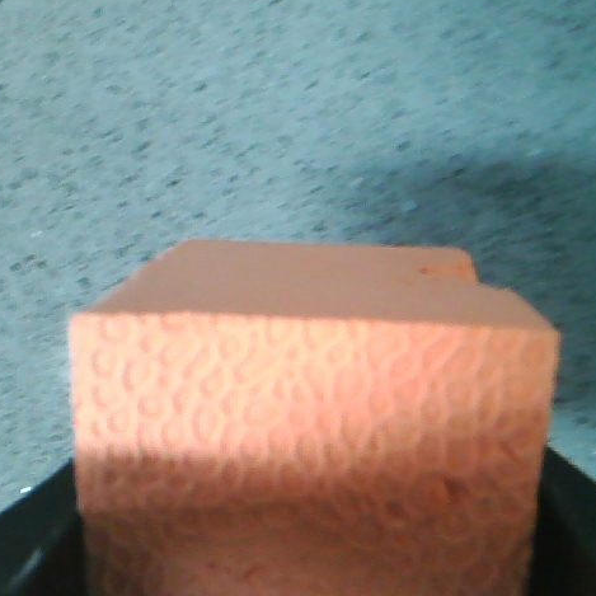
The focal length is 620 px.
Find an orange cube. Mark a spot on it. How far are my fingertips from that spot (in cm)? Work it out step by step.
Where the fingertips would meet: pixel (322, 447), depth ≈ 11.7 cm
Orange cube: pixel (308, 418), depth ≈ 7.4 cm
Ahead = object depth − fingertip depth = 7.4 − 11.7 = -4.3 cm
Right of the fingertips ≈ -0.3 cm
Down from the fingertips ≈ -1.5 cm
Total distance = √(ahead² + right² + down²) = √((-4.3)² + (-0.3)² + (-1.5)²) = 4.6 cm
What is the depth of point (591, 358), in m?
0.188
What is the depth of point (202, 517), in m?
0.077
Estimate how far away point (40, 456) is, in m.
0.228
